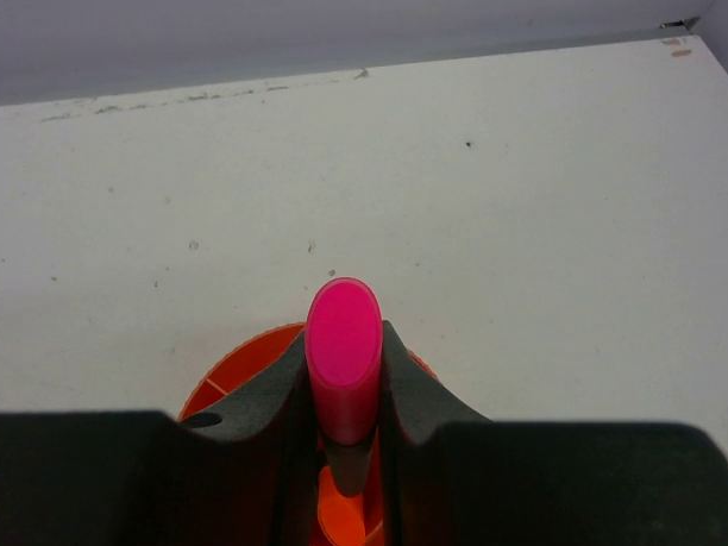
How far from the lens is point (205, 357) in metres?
0.326

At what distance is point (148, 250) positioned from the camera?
352 mm

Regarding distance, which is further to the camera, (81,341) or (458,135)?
(458,135)

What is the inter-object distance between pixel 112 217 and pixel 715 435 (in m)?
0.501

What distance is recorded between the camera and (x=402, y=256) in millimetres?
381

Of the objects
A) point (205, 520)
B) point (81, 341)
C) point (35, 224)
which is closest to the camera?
point (205, 520)

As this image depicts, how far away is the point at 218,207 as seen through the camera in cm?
37.6

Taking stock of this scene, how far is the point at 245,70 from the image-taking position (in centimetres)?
44.9

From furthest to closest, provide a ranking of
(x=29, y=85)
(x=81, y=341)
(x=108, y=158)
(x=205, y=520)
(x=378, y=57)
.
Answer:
(x=378, y=57) > (x=29, y=85) > (x=108, y=158) > (x=81, y=341) > (x=205, y=520)

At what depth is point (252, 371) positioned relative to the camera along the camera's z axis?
244mm

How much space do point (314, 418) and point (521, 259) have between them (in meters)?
0.315

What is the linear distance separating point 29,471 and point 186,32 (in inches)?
18.09

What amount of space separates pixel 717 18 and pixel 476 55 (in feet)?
1.136

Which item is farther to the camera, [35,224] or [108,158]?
[108,158]

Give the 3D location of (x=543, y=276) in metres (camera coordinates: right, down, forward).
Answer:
(0.153, 0.003, 0.392)

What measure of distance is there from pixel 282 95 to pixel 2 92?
236 mm

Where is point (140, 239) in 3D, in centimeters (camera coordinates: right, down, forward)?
(-17.0, -2.5, 35.5)

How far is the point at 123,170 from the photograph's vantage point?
0.378 m

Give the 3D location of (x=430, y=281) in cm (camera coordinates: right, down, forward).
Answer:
(5.3, 0.7, 37.5)

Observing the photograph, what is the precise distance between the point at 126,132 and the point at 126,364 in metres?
0.200

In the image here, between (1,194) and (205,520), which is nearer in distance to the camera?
(205,520)

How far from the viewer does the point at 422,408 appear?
0.082 meters

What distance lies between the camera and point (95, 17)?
1.229ft
